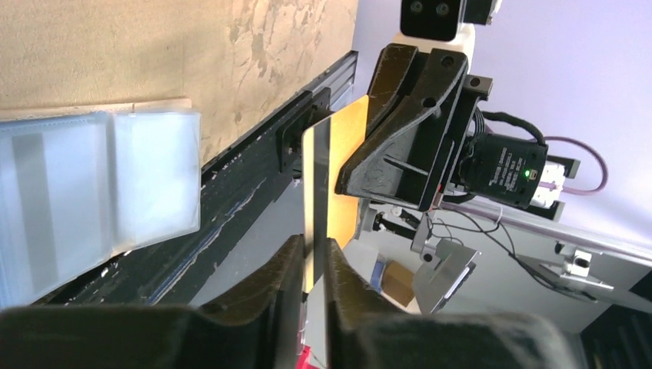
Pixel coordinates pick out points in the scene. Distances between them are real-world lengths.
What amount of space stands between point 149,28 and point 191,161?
9.2 centimetres

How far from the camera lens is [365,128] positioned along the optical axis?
0.540ft

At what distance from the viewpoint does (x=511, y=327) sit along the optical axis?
3.2cm

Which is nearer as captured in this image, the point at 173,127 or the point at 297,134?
the point at 173,127

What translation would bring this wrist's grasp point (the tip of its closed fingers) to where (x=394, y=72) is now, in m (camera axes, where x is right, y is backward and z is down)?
(0.048, -0.061, -0.097)

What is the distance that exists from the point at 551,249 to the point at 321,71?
73.0 centimetres

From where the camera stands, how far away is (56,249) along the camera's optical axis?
17.8cm

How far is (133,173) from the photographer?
215mm

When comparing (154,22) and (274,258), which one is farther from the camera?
(154,22)

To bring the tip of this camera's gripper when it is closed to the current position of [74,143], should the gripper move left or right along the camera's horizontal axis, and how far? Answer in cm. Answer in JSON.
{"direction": "left", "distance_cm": 12.7}

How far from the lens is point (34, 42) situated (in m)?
0.149

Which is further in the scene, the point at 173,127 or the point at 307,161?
the point at 173,127

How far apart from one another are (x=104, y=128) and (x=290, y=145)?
292mm

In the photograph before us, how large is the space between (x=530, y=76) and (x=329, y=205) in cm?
66.1

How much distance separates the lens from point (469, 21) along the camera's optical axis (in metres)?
0.219

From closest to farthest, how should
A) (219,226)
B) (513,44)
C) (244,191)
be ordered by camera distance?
(219,226) → (244,191) → (513,44)

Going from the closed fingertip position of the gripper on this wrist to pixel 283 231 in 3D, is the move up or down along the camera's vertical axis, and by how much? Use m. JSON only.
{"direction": "down", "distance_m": 0.050}

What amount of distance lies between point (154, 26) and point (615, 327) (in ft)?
12.925

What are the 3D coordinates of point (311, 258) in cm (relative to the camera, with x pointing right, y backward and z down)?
(-0.9, -15.1, 3.2)

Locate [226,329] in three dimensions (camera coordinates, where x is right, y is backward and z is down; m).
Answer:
(-0.013, -0.040, 0.017)

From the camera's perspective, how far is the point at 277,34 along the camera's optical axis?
371 millimetres

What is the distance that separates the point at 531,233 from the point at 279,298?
89.5cm

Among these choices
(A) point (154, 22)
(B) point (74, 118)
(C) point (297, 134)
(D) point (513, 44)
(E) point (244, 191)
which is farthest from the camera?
(D) point (513, 44)

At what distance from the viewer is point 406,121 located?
180 millimetres

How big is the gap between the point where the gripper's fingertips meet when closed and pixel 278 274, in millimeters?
53

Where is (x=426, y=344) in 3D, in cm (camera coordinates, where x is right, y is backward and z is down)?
(0.9, -3.1, 1.5)

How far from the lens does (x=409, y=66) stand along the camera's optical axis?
8.17 inches
